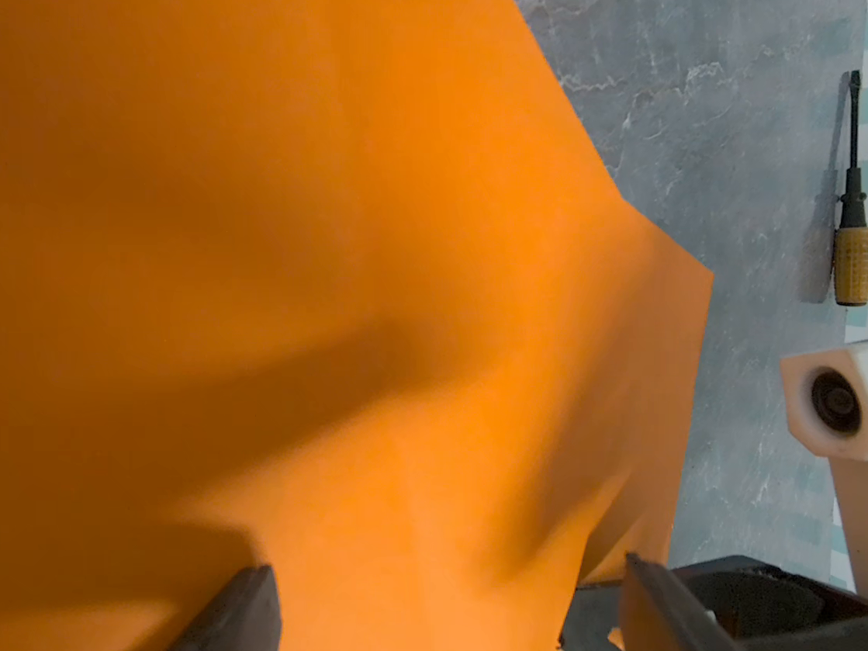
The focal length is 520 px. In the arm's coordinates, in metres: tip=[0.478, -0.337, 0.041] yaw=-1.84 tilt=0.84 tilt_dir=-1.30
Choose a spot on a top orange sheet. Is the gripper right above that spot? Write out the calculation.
Top orange sheet: at (179, 273)
Where the gripper would land: (361, 549)
Error right in the image: about -0.035 m
Error up in the image: about 0.057 m
Image right, in the arm's axes = (cos(yaw), sin(yaw)) = (cos(-1.84), sin(-1.84)) = (-0.266, -0.964)
Image up, in the arm's axes = (-sin(yaw), cos(yaw)) = (0.964, -0.266)
Move = error right * image right + error up * image up = -0.035 * (-0.266, -0.964) + 0.057 * (0.964, -0.266) = (0.064, 0.019) m
Goal = tip + move = (0.478, -0.337) + (0.064, 0.019) = (0.542, -0.318) m
Length of the move = sqrt(0.064^2 + 0.019^2) = 0.067 m
Lined up (within 0.02 m)? 0.067 >= 0.02, so no
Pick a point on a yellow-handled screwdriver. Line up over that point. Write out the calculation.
Yellow-handled screwdriver: at (852, 237)
Where the gripper would land: (361, 549)
Error right in the image: about 0.429 m
Error up in the image: about 0.077 m
Image right, in the arm's axes = (cos(yaw), sin(yaw)) = (cos(-1.84), sin(-1.84)) = (-0.266, -0.964)
Image up, in the arm's axes = (-sin(yaw), cos(yaw)) = (0.964, -0.266)
Move = error right * image right + error up * image up = 0.429 * (-0.266, -0.964) + 0.077 * (0.964, -0.266) = (-0.040, -0.434) m
Goal = tip + move = (0.478, -0.337) + (-0.040, -0.434) = (0.438, -0.771) m
Length of the move = sqrt((-0.040)^2 + (-0.434)^2) = 0.436 m
Lined up before moving (within 0.02 m)? 0.436 >= 0.02, so no
